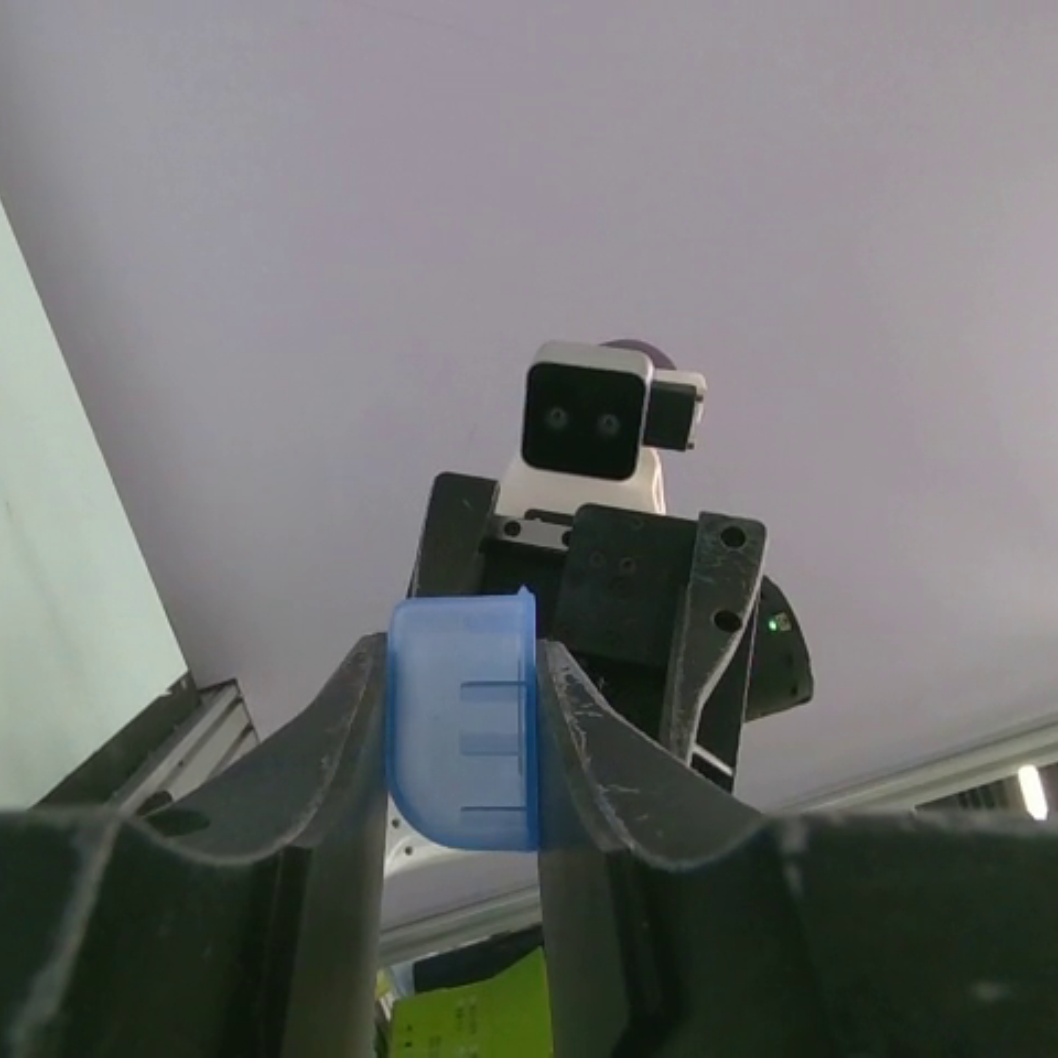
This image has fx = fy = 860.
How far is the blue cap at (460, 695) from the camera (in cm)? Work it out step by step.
Physical size ≈ 3.7 cm
Opposite edges: (459, 599), (462, 848)
Size in pixels = √((462 − 459)² + (848 − 599)²) = 249 px
Distance from the camera = focal length × physical size / size in pixels = 860 × 3.7 / 249 = 12.8 cm
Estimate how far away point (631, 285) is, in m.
0.77
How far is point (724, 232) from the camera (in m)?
0.76
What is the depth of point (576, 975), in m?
0.08
